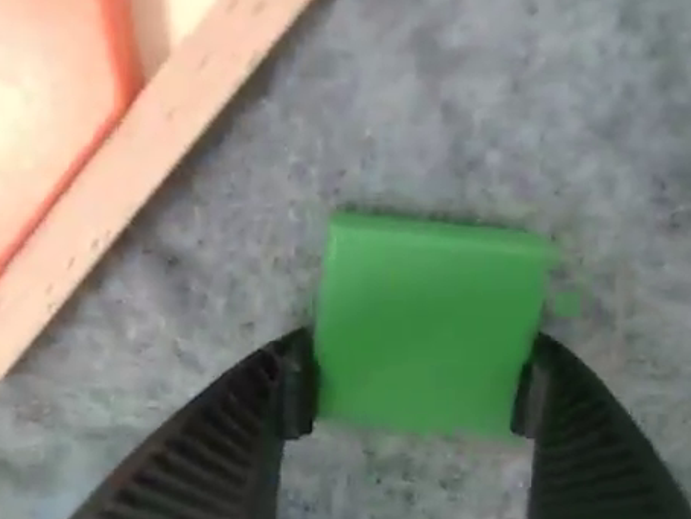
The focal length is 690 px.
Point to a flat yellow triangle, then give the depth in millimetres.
There isn't a flat yellow triangle in this view.
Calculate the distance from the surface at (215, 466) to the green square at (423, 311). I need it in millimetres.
I'd say 37 mm.
